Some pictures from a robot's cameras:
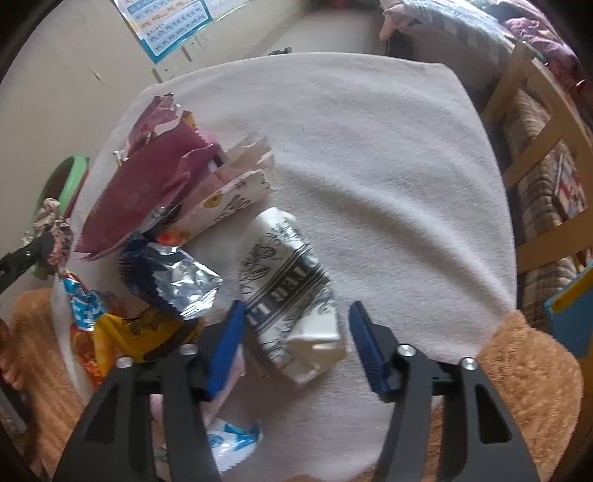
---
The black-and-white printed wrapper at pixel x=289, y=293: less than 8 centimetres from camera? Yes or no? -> No.
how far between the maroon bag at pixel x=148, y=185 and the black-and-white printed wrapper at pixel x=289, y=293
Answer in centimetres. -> That's roughly 10.7 centimetres.
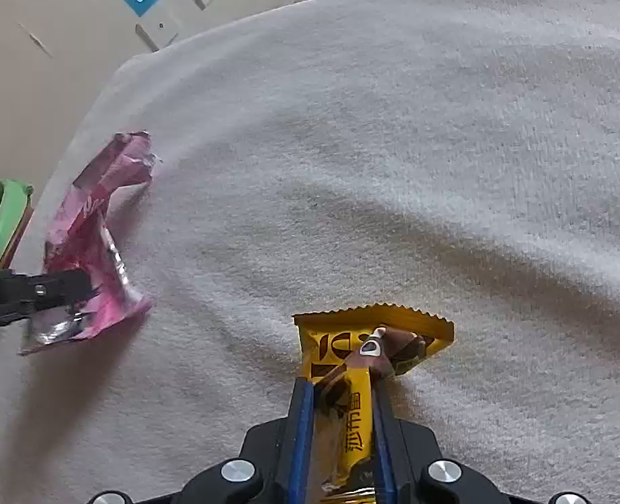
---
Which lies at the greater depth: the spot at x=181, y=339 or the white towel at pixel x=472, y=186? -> The spot at x=181, y=339 sits farther back.
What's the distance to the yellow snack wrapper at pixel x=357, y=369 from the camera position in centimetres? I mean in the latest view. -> Depth: 11.1 centimetres.
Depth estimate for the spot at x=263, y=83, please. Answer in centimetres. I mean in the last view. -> It's roughly 26.4 centimetres from the lens.
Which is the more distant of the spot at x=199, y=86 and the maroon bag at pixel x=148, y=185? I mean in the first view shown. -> Looks like the spot at x=199, y=86.
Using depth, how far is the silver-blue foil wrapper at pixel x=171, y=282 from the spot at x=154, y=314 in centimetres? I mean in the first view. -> Around 2.9 centimetres.
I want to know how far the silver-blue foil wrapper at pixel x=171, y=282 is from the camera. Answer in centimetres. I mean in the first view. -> It's about 10.6 centimetres away.
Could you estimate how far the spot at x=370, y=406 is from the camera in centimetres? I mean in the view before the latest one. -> Looks like 11.8 centimetres.
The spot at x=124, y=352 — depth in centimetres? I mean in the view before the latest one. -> 9.5 centimetres, roughly.
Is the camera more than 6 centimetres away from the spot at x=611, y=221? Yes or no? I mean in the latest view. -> Yes.
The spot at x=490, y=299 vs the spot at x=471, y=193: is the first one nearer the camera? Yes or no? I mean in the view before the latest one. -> Yes.
